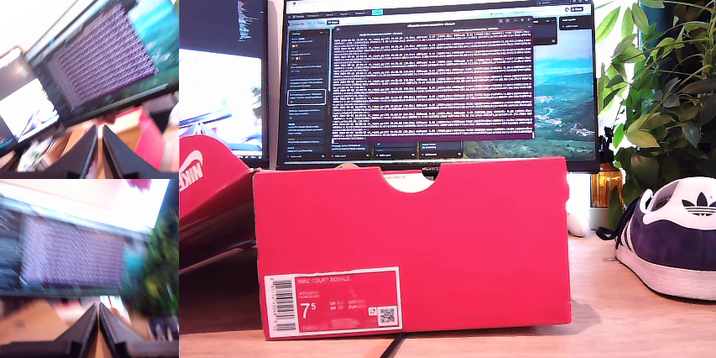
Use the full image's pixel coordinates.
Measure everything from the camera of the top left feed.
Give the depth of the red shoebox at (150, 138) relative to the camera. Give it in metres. 0.445 metres.
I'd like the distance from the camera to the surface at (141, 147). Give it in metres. 0.409 metres.
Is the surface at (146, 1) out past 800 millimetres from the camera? No.
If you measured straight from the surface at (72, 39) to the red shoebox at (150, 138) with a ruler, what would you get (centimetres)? 35.1 centimetres.
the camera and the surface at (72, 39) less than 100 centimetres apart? Yes.
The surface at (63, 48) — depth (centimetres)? 63.4 centimetres.
